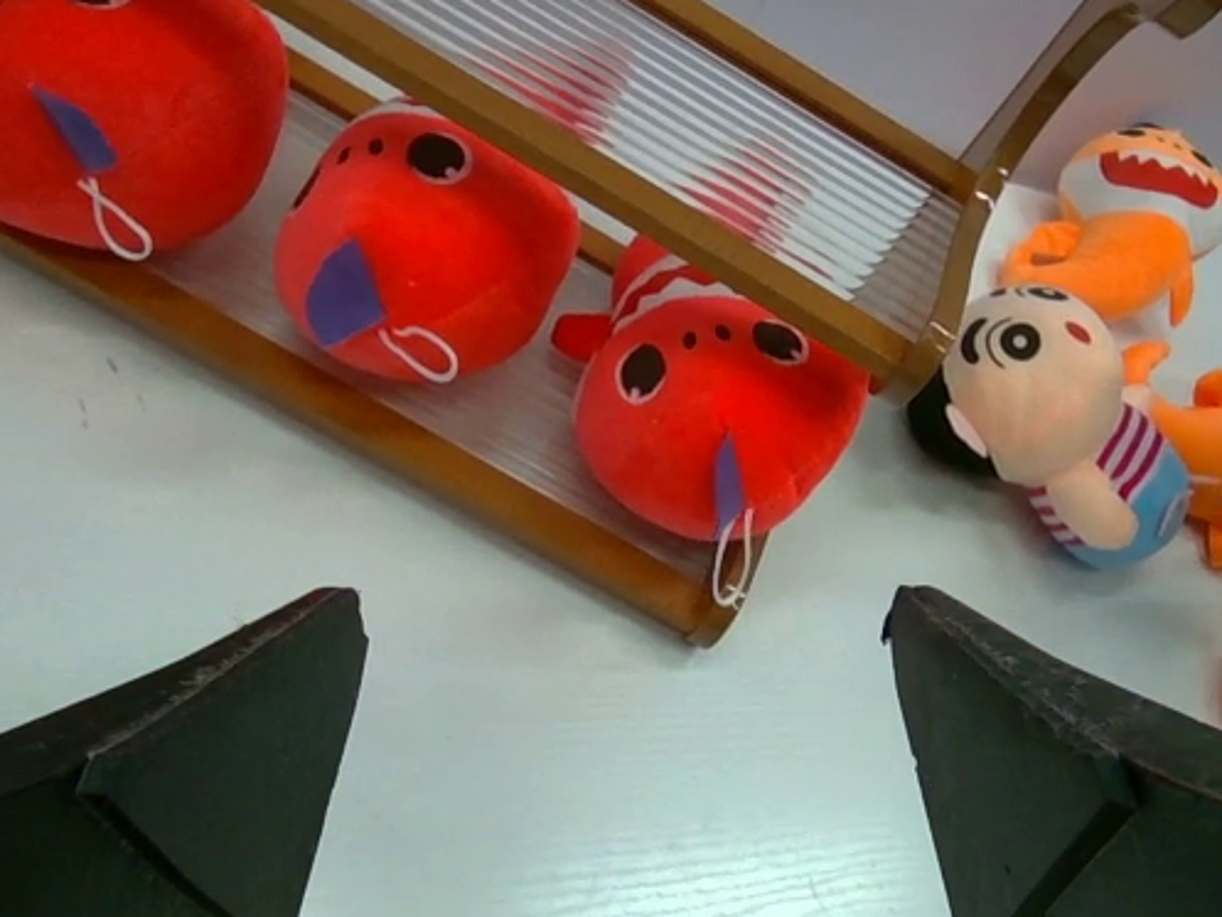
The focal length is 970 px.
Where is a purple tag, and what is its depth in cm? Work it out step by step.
Position in the image: (342, 298)
Edge pixels: (306, 309), (376, 277)
Size in pixels = √((376 − 306)² + (309 − 277)²) = 77 px
Real size ≈ 2.7 cm
Distance from the camera = focal length × real size / size in pixels = 970 × 2.7 / 77 = 34.0 cm
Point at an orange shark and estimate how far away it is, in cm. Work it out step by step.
Position in the image: (1144, 205)
Edge pixels: (1059, 195), (1195, 258)
Size in pixels = √((1195 − 1059)² + (258 − 195)²) = 150 px
Real size ≈ 10.7 cm
Distance from the camera = focal length × real size / size in pixels = 970 × 10.7 / 150 = 69.2 cm
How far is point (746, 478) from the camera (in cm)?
35.3
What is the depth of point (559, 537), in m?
0.40
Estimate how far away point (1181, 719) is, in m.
0.09
